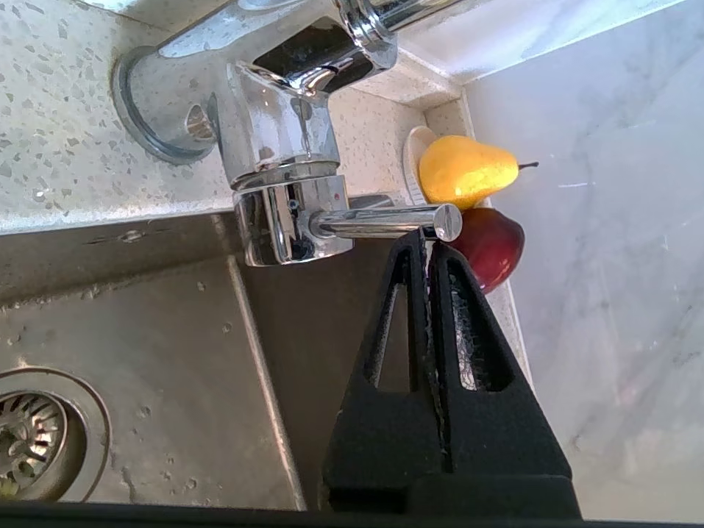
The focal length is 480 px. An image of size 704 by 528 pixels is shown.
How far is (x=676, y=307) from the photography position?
455 millimetres

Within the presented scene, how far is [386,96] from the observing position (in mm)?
457

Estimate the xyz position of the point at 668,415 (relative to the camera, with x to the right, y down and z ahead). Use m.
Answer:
(0.325, 0.156, 0.470)

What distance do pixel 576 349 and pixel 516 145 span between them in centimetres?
23.1

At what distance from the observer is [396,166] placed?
1.466 feet

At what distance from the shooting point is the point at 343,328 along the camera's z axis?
19.02 inches

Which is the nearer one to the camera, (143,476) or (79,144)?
(79,144)

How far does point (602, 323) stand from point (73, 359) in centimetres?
48.9

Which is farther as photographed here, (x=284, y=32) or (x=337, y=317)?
(x=337, y=317)

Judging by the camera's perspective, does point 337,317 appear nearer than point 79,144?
No

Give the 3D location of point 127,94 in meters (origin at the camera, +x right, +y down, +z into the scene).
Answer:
(-0.095, -0.072, 0.208)

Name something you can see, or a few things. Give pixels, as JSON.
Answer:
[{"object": "lever", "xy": [382, 221]}]

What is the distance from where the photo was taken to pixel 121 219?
200 millimetres

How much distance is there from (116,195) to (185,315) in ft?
0.909

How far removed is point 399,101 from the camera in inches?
19.08

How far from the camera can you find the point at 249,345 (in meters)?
0.516

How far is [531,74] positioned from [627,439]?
0.400 meters

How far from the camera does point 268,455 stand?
0.508 meters
